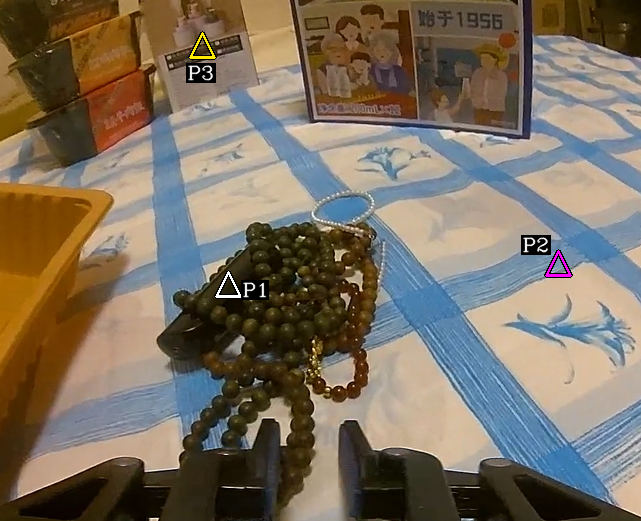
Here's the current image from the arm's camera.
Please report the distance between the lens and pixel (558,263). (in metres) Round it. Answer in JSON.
{"value_m": 0.24}
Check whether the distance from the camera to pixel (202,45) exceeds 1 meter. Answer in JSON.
{"value": false}
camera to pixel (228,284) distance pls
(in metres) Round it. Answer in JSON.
{"value_m": 0.23}
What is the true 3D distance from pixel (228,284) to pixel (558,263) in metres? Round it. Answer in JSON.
{"value_m": 0.18}
